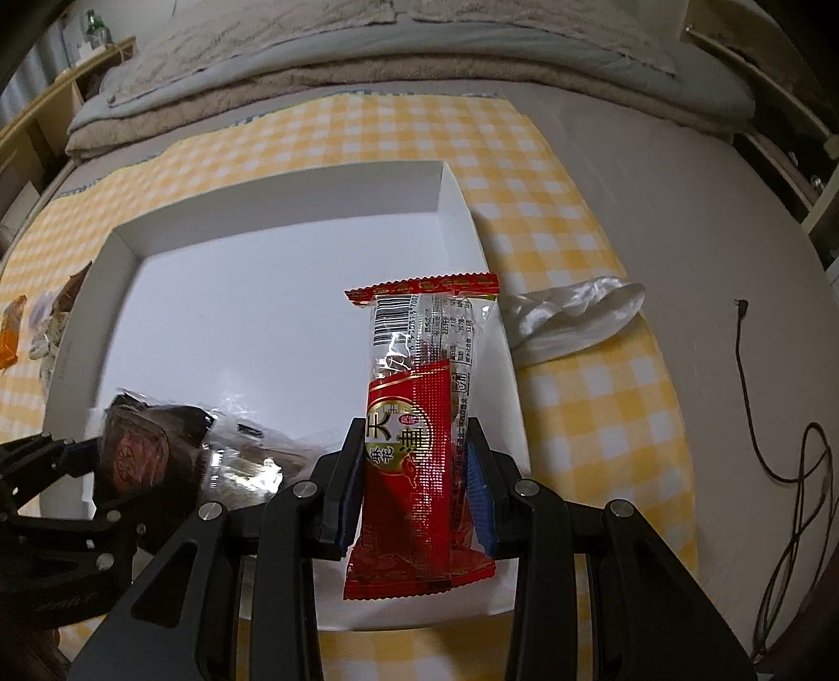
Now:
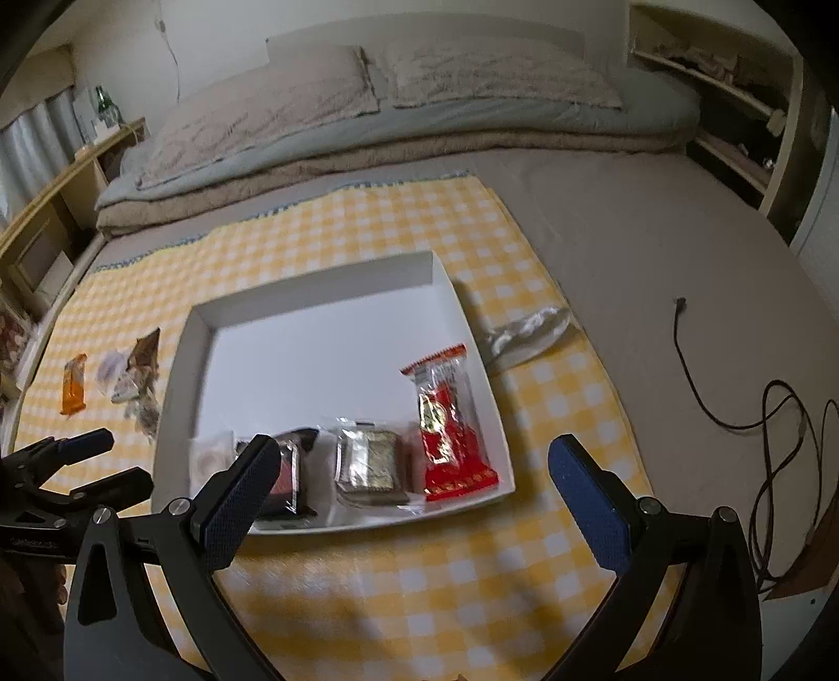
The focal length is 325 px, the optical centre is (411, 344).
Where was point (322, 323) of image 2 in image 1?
[267, 259]
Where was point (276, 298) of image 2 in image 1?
[210, 220]
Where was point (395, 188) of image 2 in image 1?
[402, 98]
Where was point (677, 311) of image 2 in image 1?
[739, 316]
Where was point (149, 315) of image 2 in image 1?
[88, 246]
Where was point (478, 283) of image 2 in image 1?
[507, 224]
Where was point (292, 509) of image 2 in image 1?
hidden
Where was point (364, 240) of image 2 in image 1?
[350, 150]
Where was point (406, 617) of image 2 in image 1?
out of view
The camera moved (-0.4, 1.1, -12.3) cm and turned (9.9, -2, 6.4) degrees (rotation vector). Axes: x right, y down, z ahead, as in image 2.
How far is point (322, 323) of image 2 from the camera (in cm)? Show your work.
Same point in image 1: (267, 259)
Lens distortion: too large to triangulate
Depth ≈ 34.6 cm
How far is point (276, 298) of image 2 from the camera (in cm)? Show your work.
Same point in image 1: (210, 220)
Lens distortion: too large to triangulate
Depth ≈ 34.6 cm
